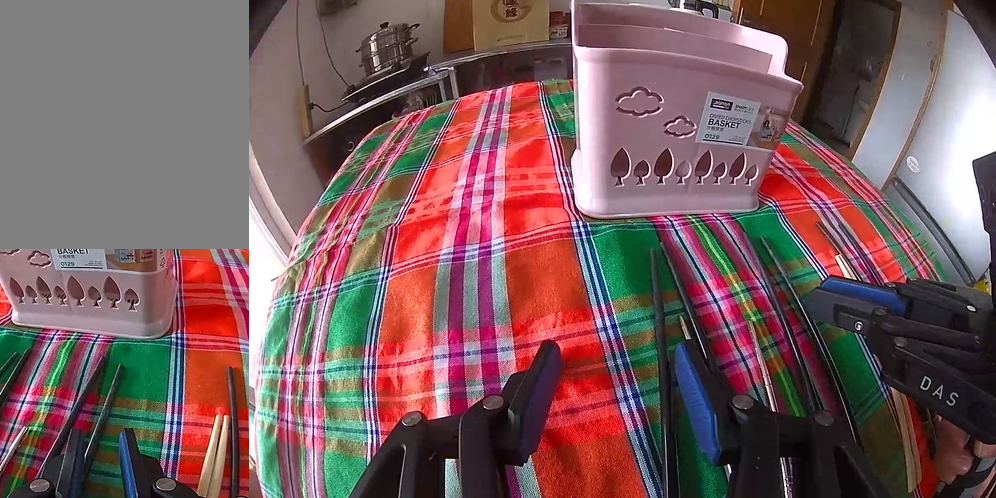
<question>Need depth of the pink divided chopstick basket at (85, 284) from the camera.</question>
<answer>In camera coordinates, the pink divided chopstick basket at (85, 284) has a depth of 0.168 m.</answer>
<question>I need to know if the surface at (144, 302) is closer than 0.11 m to the camera. Answer yes or no.</question>
<answer>no</answer>
<question>Which is closer to the camera if you compare the surface at (99, 352) and the surface at (54, 465)?</question>
<answer>Of the two, the surface at (99, 352) and the surface at (54, 465), the one nearest the camera is the surface at (54, 465).</answer>
<question>Compute the depth of the surface at (21, 445) in camera coordinates.</question>
<answer>The surface at (21, 445) appears at a camera distance of 0.139 m.</answer>
<question>What depth would a depth sensor at the camera report for the surface at (83, 350)?</question>
<answer>The surface at (83, 350) sits 0.183 m from the camera.</answer>
<question>Please give distance of the surface at (83, 350) from the pink divided chopstick basket at (85, 284).</question>
<answer>The distance separating the surface at (83, 350) and the pink divided chopstick basket at (85, 284) is roughly 0.048 m.</answer>
